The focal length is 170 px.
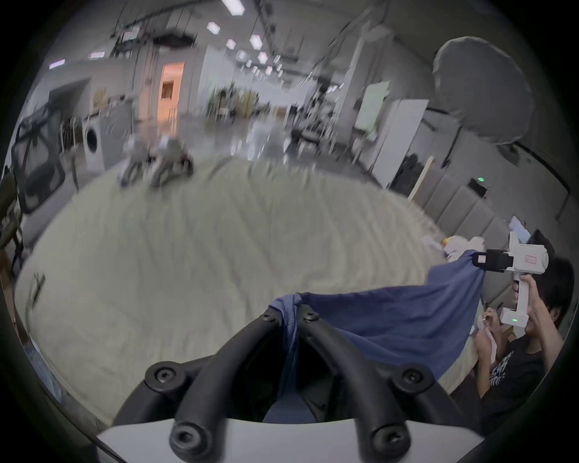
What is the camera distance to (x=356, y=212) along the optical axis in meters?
0.685

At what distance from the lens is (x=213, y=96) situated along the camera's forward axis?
462.3 cm

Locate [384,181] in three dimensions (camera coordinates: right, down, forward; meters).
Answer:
(1.712, -0.899, 2.694)

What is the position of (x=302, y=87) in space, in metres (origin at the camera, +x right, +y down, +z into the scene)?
(0.492, -5.576, 5.037)

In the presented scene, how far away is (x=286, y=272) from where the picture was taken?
37.4cm

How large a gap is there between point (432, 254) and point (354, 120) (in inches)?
222.90

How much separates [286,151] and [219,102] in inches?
148.57

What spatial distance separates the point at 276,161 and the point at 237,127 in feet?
14.872

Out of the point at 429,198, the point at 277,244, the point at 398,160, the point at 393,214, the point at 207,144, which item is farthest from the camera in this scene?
the point at 207,144

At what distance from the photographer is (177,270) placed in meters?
0.301

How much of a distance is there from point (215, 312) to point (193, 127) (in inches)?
203.96

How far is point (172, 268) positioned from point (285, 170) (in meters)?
0.717

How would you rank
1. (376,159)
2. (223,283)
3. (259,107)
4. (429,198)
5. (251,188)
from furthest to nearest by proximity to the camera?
(259,107) > (376,159) > (429,198) > (251,188) > (223,283)

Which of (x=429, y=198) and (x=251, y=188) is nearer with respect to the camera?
(x=251, y=188)

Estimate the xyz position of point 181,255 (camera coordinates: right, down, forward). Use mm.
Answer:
(-242, 52, 331)

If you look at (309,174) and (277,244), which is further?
(309,174)

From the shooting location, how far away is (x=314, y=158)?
3.185 metres

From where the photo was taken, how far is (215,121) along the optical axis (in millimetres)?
4251

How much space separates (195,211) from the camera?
45.0 cm

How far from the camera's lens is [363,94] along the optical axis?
158.61 inches

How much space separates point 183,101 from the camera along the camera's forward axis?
433.9cm

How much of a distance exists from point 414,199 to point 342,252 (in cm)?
107.1

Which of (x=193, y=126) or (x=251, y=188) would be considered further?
(x=193, y=126)
